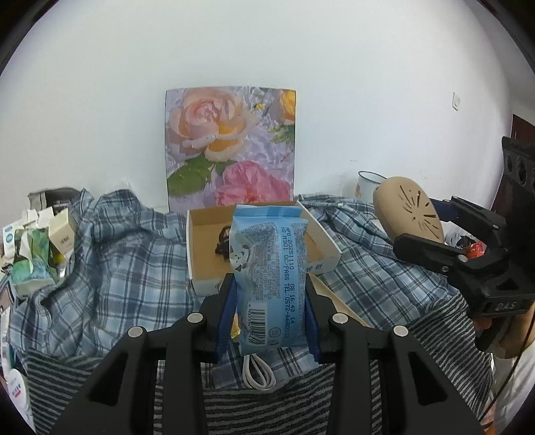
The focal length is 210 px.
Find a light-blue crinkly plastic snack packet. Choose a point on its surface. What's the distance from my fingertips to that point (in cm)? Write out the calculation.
Where the fingertips would meet: pixel (267, 279), depth ≈ 13.1 cm
Light-blue crinkly plastic snack packet: pixel (266, 239), depth ≈ 9.8 cm
Forward = object depth − fingertip depth = 9.8 − 13.1 = -3.3 cm
Right of the fingertips ≈ 0.0 cm
Down from the fingertips ≈ -2.8 cm
Total distance = √(forward² + right² + down²) = √((-3.3)² + 0.0² + (-2.8)²) = 4.3 cm
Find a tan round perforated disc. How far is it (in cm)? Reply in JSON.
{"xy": [404, 209], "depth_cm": 12.7}
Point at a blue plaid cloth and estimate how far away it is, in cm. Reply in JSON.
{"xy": [127, 277], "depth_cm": 25.8}
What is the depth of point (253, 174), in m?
0.454
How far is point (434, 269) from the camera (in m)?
0.095
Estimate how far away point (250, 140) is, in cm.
42.6
